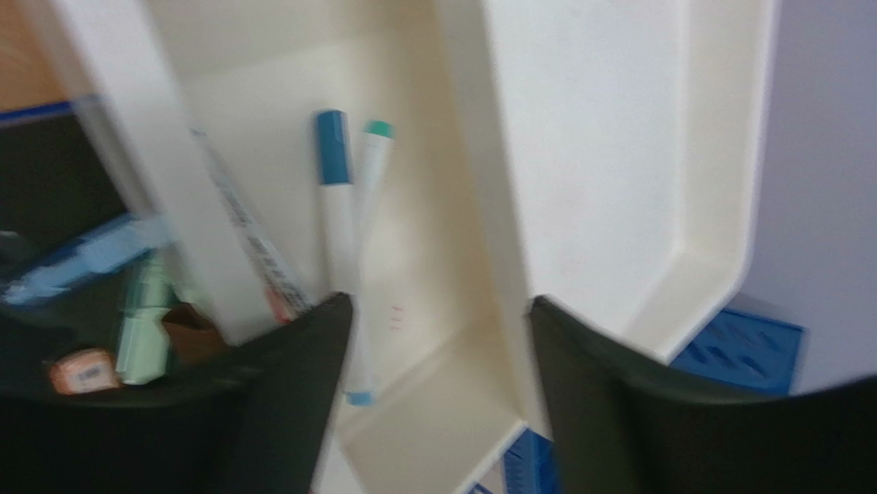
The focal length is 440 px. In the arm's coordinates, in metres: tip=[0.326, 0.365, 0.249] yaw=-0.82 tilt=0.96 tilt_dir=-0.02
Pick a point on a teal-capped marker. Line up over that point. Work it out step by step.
Teal-capped marker: pixel (373, 175)
Where the gripper would land: (320, 255)
Gap right in the picture ≈ 0.026 m
Gap up in the picture ≈ 0.033 m
Picture right, in the arm's axes = (cos(yaw), sin(yaw)) = (cos(-0.82), sin(-0.82)) = (0.682, -0.731)
Picture up, in the arm's axes = (-sin(yaw), cos(yaw)) = (0.731, 0.682)
Move = gap right × picture right + gap up × picture up = 0.026 × (0.682, -0.731) + 0.033 × (0.731, 0.682) = (0.042, 0.004) m
Target = tip + move = (0.326, 0.365) + (0.042, 0.004) = (0.368, 0.369) m
Length of the move = √(0.042² + 0.004²) = 0.042 m
Lined up before moving (within 0.02 m)? 0.042 ≥ 0.02, so no
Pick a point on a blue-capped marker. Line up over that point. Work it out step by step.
Blue-capped marker: pixel (334, 207)
Where the gripper would land: (320, 255)
Gap right in the picture ≈ 0.004 m
Gap up in the picture ≈ 0.021 m
Picture right, in the arm's axes = (cos(yaw), sin(yaw)) = (cos(-0.82), sin(-0.82)) = (0.682, -0.731)
Picture up, in the arm's axes = (-sin(yaw), cos(yaw)) = (0.731, 0.682)
Move = gap right × picture right + gap up × picture up = 0.004 × (0.682, -0.731) + 0.021 × (0.731, 0.682) = (0.018, 0.011) m
Target = tip + move = (0.326, 0.365) + (0.018, 0.011) = (0.344, 0.376) m
Length of the move = √(0.018² + 0.011²) = 0.021 m
Lined up before moving (within 0.02 m)? 0.021 ≥ 0.02, so no
